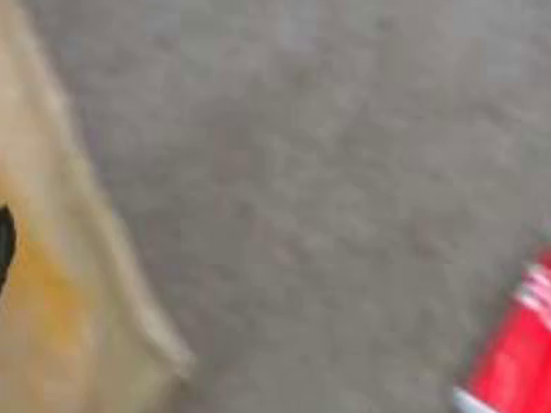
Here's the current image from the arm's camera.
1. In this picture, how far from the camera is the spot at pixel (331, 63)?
12 inches.
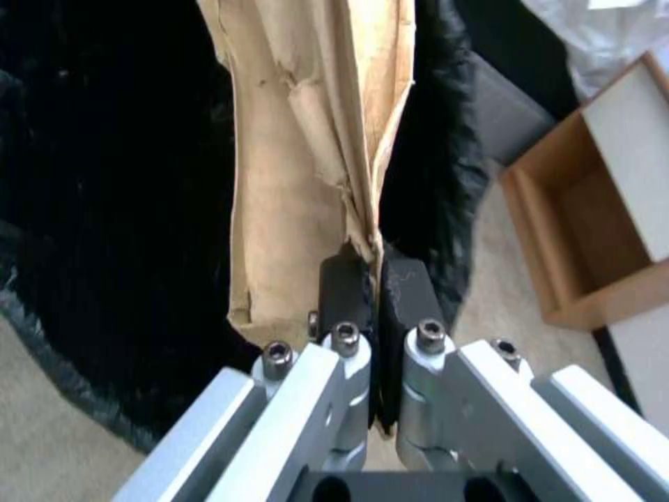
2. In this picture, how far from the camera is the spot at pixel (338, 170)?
5 inches.
